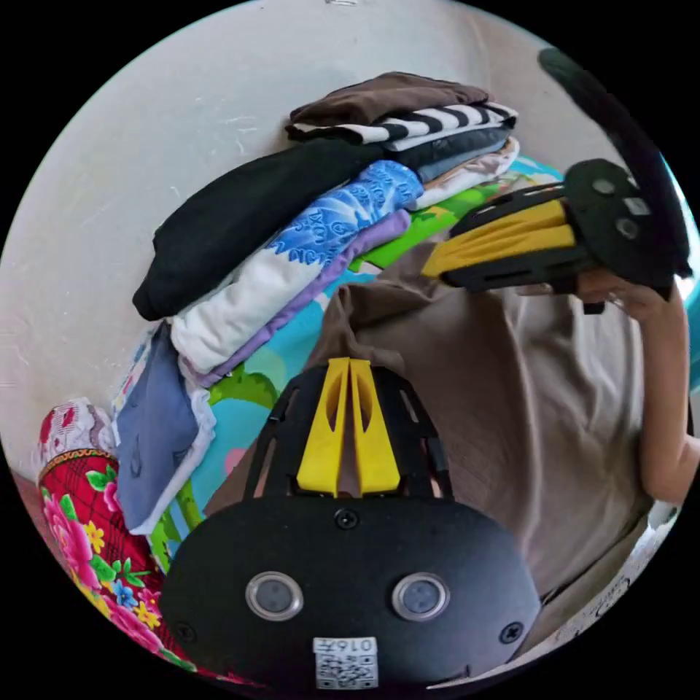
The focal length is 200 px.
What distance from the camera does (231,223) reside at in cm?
19.9

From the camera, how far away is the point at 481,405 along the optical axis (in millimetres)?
190

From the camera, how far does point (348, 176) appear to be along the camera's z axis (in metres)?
0.218

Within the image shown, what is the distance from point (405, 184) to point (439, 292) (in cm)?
16.9

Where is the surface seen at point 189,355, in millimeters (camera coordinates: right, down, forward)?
(-223, -2, 226)

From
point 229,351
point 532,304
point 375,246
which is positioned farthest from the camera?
point 375,246

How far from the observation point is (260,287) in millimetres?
231

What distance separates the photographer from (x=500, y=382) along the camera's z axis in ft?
0.618

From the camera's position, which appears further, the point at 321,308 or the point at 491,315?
the point at 321,308

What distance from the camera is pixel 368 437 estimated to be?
0.075 metres

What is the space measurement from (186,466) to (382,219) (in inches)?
20.62

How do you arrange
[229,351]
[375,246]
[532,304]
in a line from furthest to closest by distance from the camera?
[375,246] → [229,351] → [532,304]

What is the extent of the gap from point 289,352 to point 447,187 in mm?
465

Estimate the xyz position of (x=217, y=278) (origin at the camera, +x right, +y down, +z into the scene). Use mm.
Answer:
(-179, -105, 225)

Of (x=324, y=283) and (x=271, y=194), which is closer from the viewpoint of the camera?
(x=271, y=194)

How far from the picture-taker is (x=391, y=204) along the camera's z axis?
23.7cm

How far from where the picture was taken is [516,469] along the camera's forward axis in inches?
5.92

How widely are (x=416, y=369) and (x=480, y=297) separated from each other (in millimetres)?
124

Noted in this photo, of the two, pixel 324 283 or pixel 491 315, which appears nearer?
pixel 491 315

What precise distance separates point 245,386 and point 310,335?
0.439 ft

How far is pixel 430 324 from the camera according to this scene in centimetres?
23.6

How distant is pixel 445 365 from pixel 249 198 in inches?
12.84

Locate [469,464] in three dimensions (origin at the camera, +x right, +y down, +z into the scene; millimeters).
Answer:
(121, 111, 173)
